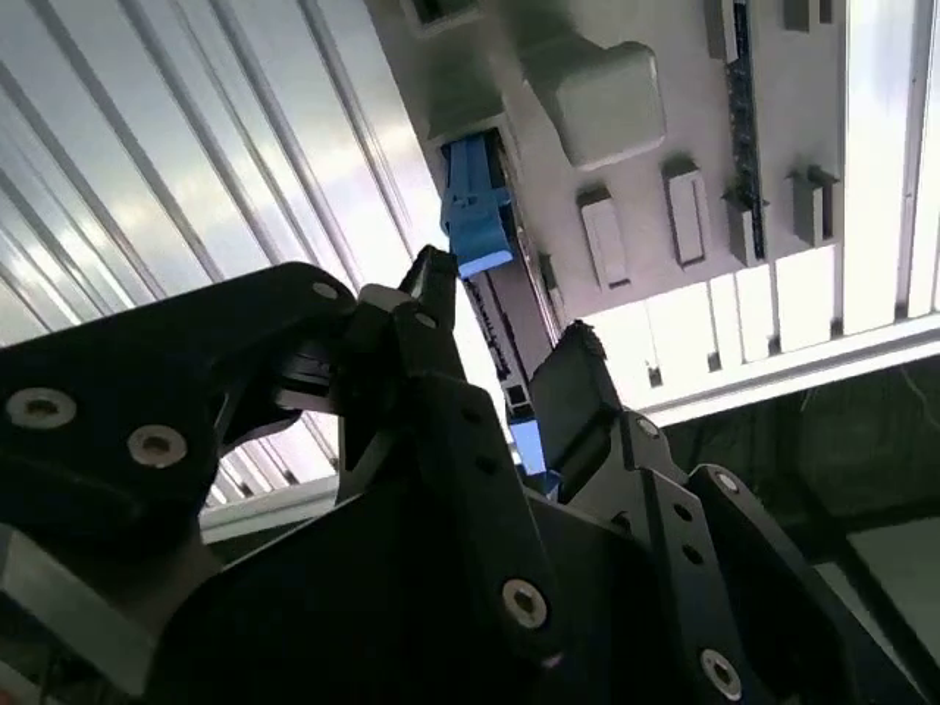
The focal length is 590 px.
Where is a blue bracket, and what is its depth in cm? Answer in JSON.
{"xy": [472, 221], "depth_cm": 17.9}
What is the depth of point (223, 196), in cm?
32.8
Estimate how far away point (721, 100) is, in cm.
29.4
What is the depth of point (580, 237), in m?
0.332
